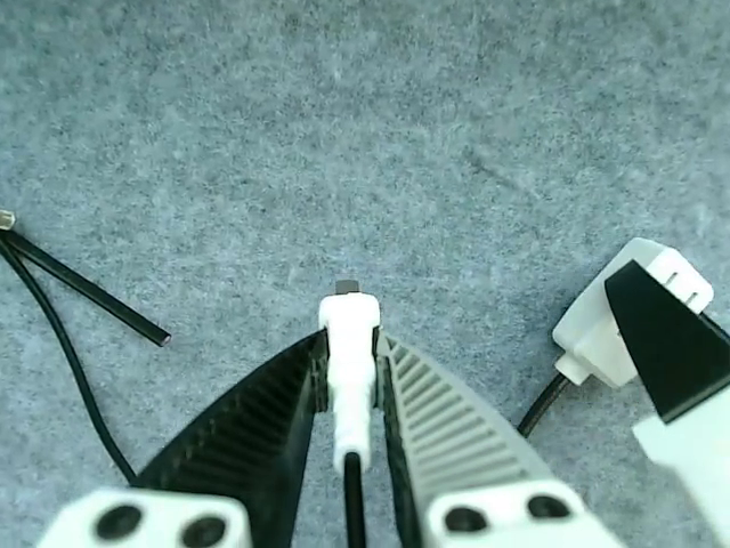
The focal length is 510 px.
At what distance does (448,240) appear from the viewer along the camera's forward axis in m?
0.187

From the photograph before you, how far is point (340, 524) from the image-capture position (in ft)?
0.745

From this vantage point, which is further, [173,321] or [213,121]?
[173,321]

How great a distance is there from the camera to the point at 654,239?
7.42 inches

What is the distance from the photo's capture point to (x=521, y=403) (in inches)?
8.24

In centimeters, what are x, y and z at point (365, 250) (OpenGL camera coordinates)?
(0.0, 0.9, -18.7)

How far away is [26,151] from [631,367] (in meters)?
0.221

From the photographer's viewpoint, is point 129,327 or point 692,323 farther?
point 129,327

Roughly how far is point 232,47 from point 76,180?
0.071m

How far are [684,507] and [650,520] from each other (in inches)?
0.62

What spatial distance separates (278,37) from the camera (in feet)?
0.543

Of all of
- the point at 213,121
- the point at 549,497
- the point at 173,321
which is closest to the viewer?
the point at 549,497

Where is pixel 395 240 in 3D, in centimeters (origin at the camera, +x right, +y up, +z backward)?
(1.1, 1.2, -18.6)

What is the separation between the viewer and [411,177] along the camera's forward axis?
0.588 ft

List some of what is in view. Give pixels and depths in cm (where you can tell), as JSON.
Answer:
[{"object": "white outlet socket", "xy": [609, 327]}, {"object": "slim white two-prong plug", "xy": [348, 365], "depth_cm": 12.6}]

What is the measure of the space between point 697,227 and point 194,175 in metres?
0.180

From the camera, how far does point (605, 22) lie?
0.166m

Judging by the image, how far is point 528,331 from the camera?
0.199m
